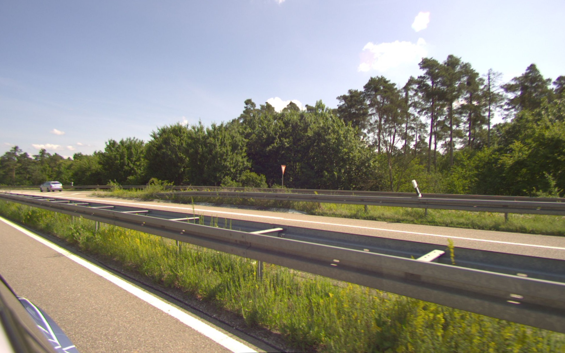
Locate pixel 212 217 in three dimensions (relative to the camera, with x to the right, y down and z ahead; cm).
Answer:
(-239, 150, 1073)

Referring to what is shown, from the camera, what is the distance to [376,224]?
28.4 ft

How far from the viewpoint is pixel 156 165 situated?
39.2m

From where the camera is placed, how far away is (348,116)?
5065cm

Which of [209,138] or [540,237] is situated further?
[209,138]

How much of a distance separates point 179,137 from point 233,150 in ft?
28.3

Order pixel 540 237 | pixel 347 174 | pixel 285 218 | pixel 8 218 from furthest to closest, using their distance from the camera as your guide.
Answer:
pixel 347 174 > pixel 8 218 > pixel 285 218 > pixel 540 237

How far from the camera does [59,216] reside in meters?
10.1

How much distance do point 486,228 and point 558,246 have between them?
201 centimetres

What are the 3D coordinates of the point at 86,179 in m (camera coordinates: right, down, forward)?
(-31.95, 0.69, 49.00)

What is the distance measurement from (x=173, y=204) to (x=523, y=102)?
183 feet

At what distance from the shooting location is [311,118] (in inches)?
1460

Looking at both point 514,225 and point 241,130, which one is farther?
point 241,130

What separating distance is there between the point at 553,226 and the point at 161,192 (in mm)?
19201

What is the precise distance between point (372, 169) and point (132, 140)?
36189 mm

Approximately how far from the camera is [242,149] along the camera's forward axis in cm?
3592

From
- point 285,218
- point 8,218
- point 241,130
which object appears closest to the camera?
point 285,218

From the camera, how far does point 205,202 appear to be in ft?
51.5

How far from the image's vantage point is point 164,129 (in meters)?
38.7

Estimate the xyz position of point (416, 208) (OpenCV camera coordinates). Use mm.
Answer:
(4633, 1080, 9828)

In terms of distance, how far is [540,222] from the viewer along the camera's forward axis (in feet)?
26.4

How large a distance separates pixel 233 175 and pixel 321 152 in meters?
10.5

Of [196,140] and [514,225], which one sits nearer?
[514,225]
